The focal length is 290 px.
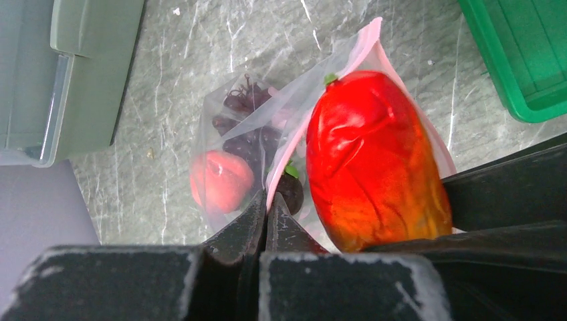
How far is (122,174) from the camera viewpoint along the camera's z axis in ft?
1.66

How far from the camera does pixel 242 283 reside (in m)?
0.05

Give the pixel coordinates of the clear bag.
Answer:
[295,100]

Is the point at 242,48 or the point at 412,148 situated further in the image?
the point at 242,48

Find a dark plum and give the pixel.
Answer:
[291, 190]

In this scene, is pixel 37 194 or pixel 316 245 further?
pixel 37 194

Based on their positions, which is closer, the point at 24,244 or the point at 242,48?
the point at 242,48

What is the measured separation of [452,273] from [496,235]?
1.5 centimetres

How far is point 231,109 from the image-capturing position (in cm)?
35.4

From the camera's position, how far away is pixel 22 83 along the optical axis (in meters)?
0.34

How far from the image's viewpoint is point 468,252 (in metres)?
0.08

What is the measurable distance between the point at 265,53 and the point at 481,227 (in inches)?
13.56

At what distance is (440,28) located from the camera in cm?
33.1

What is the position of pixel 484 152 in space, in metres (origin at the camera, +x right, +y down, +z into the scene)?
(0.235, -0.012, 0.333)

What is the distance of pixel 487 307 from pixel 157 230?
50.8 centimetres

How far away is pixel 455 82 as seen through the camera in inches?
13.12

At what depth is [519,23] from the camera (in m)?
0.30

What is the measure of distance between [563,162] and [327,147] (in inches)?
3.20

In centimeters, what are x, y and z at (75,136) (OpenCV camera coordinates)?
(-30.2, -3.8, 41.6)
